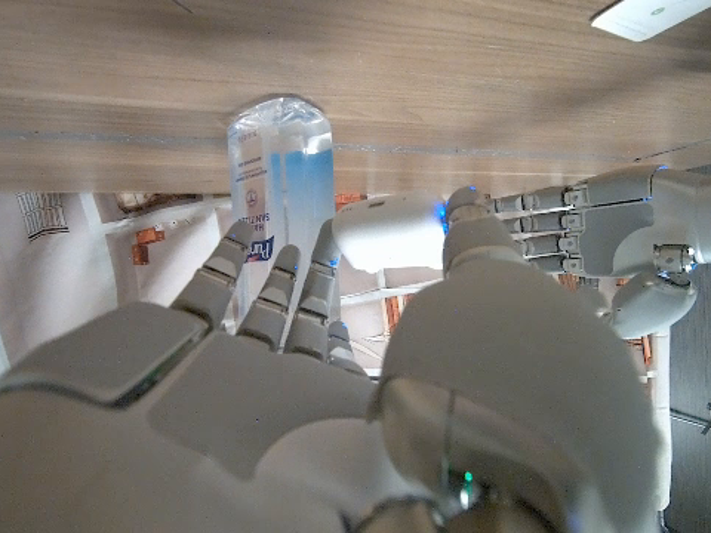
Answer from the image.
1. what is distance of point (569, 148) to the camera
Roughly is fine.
48 centimetres.
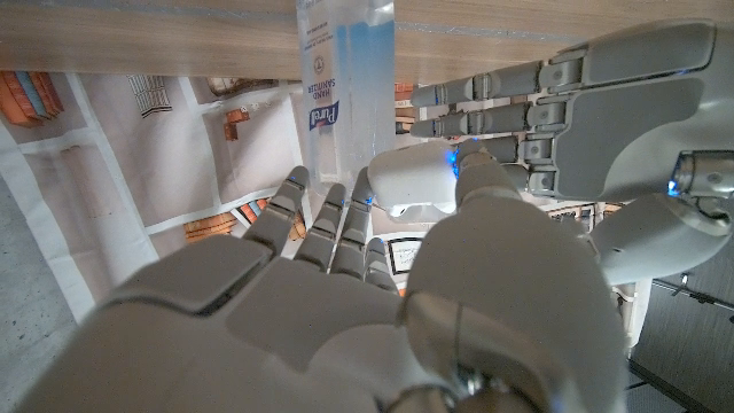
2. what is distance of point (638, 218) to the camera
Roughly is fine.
14 centimetres.
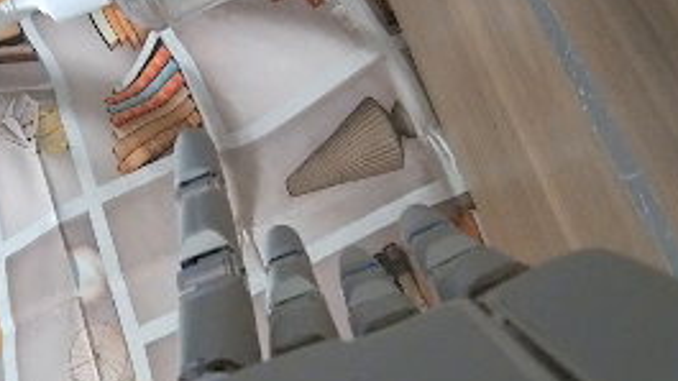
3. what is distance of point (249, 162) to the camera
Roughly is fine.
61 centimetres.
